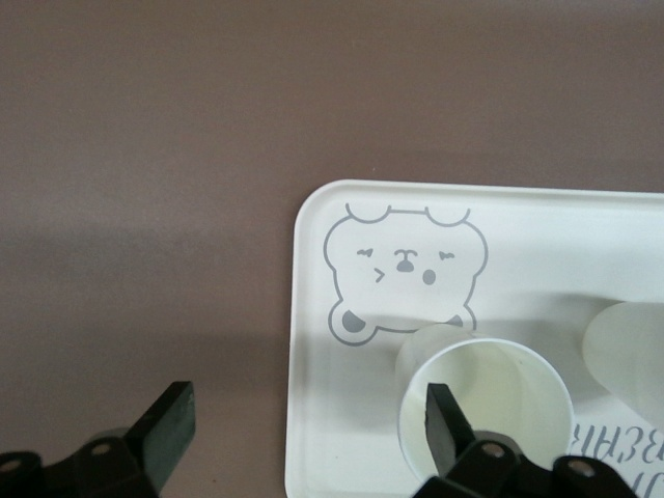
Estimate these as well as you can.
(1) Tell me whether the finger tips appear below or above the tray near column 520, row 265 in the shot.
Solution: In the shot, the finger tips are below the tray near column 520, row 265.
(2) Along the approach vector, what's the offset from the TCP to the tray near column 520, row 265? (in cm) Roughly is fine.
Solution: Around 9 centimetres forward.
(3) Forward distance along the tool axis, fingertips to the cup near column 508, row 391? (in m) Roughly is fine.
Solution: Approx. 0.06 metres.
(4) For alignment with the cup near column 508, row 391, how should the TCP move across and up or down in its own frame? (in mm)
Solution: You'd move 107 millimetres right and 20 millimetres down.
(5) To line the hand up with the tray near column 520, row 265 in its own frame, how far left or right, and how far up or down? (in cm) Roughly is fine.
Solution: Shift 13 centimetres right and 5 centimetres up.
